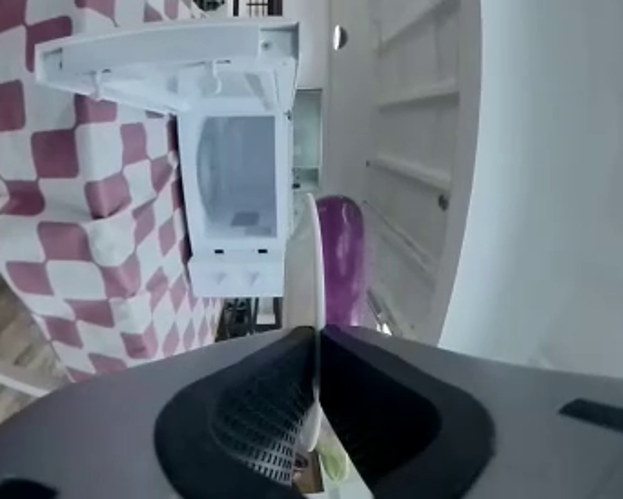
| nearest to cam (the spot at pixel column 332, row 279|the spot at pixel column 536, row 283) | The spot at pixel column 332, row 279 |
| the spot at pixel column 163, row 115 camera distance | 45.1 cm |
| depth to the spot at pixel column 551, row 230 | 179.6 cm |
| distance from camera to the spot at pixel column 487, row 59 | 119.7 cm |
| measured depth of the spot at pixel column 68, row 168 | 26.5 cm |
